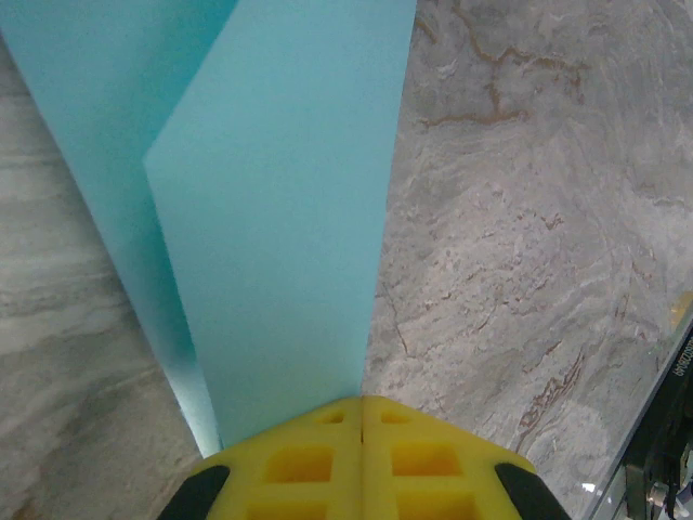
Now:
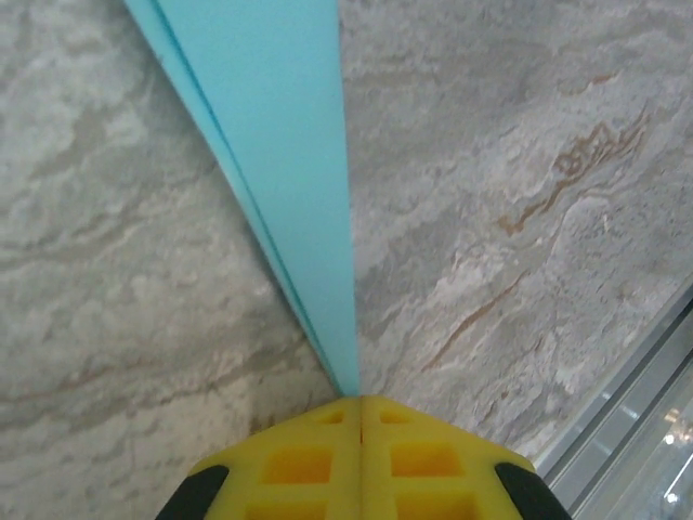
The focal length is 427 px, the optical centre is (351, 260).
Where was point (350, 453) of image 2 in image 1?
on the gripper
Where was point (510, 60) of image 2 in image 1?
[491, 370]
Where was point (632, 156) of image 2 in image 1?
[573, 388]
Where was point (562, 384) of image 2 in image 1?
out of view
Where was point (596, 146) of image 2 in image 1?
[547, 395]
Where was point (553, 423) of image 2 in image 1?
out of view
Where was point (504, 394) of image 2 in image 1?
out of view
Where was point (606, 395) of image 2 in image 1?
out of view
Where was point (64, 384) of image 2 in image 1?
out of view
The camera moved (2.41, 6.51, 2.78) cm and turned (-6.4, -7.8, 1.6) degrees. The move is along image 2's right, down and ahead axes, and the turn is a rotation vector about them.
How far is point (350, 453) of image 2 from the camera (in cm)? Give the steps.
Match in image 1: it moves with the camera, so can't triangulate
Depth: about 6.7 cm
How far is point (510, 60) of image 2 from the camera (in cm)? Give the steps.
Match in image 1: (491, 370)
Lens distortion: small
Without the rotation = (491, 370) rotated by (6.4, 7.8, -1.6) degrees = (557, 320)
Shift in y = 320 - 60 = 260 px
Pixels from centre = 320 - 260 = 60 px
Depth = (focal length * move down - pixels from centre * move ahead) / shift = (427 * 6.51 - 60 * 2.78) / 260 = (2779.77 - 166.8) / 260 = 2612.97 / 260 = 10.0 cm
